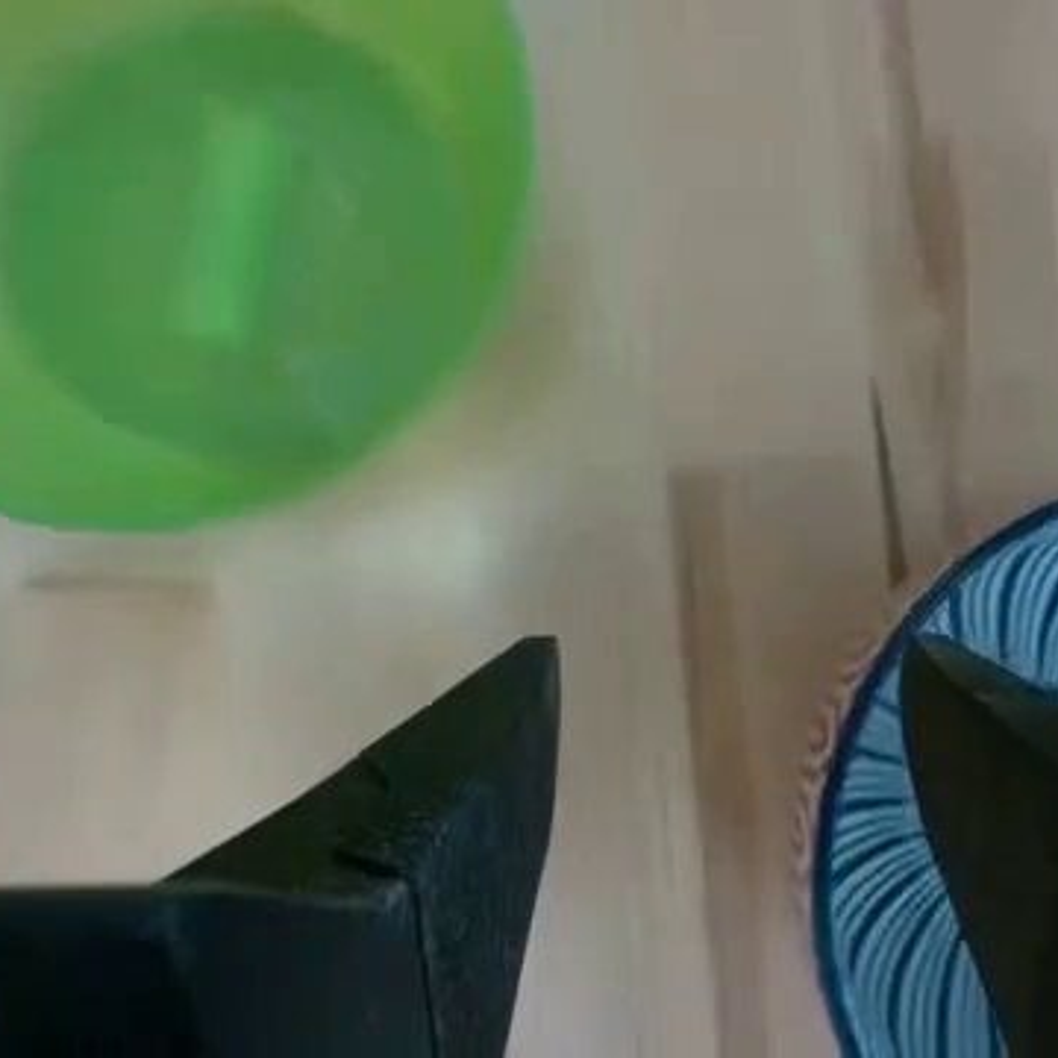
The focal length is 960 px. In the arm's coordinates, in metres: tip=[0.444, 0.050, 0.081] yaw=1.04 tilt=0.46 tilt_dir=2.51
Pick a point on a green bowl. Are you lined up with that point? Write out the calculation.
Green bowl: at (127, 221)
Spot straight below the gripper: (698, 662)
Offset right in the picture ≈ -0.105 m
Offset up in the picture ≈ 0.081 m
Picture right, in the arm's axes = (cos(yaw), sin(yaw)) = (cos(1.04), sin(1.04)) = (0.506, 0.862)
Picture up, in the arm's axes = (-sin(yaw), cos(yaw)) = (-0.862, 0.506)
Move = offset right × picture right + offset up × picture up = -0.105 × (0.506, 0.862) + 0.081 × (-0.862, 0.506) = (-0.123, -0.050) m
New position = tip + move = (0.444, 0.050) + (-0.123, -0.050) = (0.321, 0.000) m
Distance to move = √((-0.123)² + (-0.050)²) = 0.133 m
Lined up (within 0.02 m)? 0.133 ≥ 0.02, so no
